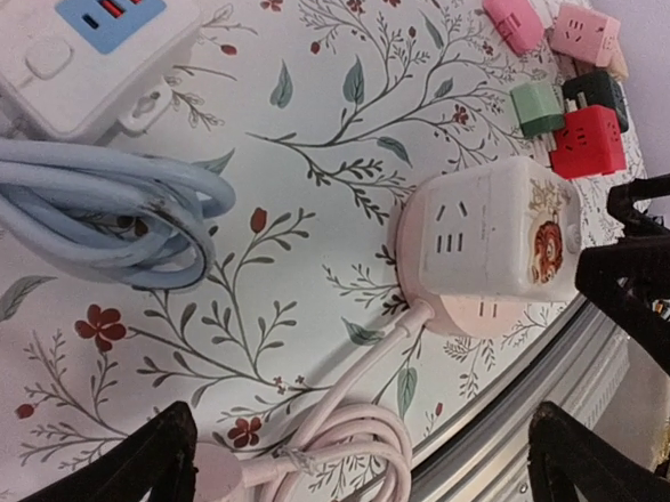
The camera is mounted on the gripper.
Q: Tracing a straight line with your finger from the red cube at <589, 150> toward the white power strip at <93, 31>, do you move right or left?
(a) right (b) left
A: b
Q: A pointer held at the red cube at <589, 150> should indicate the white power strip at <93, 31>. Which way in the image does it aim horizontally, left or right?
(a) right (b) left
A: b
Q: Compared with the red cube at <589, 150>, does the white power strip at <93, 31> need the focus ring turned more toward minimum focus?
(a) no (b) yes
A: b
